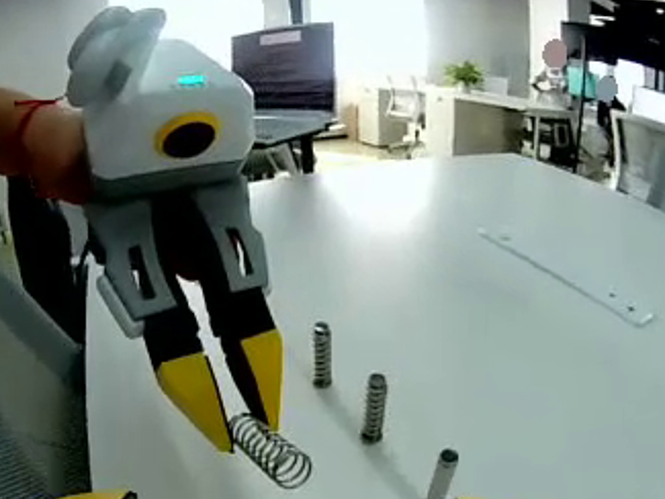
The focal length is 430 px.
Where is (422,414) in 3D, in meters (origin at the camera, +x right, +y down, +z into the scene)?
(0.074, 0.128, 0.320)

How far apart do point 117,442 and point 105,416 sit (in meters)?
0.034

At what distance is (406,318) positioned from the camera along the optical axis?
1.460ft

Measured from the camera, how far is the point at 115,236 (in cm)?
18.1

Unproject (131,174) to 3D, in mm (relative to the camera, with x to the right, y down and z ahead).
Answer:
(-85, -34, 172)

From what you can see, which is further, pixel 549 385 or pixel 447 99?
pixel 447 99

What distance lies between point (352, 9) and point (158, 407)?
16.259 feet

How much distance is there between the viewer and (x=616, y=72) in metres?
3.289

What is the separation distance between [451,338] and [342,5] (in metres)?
4.799

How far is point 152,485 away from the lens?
0.248m

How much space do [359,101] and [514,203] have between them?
4211 mm

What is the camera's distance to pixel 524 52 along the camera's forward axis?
5.410 meters

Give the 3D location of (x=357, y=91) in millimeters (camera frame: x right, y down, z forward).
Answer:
(309, -1799, 4696)

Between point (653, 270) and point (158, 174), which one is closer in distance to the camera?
point (158, 174)

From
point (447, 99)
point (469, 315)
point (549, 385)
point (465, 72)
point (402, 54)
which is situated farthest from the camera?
point (402, 54)

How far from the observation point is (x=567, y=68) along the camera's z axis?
3.452 metres

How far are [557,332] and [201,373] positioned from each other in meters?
0.388

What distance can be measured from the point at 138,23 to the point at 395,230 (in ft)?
1.780

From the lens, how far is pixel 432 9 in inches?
185.37

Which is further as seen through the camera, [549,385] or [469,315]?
[469,315]

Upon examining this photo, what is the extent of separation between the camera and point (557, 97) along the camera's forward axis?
3.784m

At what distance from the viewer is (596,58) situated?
2.997 metres

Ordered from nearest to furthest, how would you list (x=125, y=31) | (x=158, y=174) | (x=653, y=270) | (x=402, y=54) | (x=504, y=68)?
(x=125, y=31)
(x=158, y=174)
(x=653, y=270)
(x=402, y=54)
(x=504, y=68)
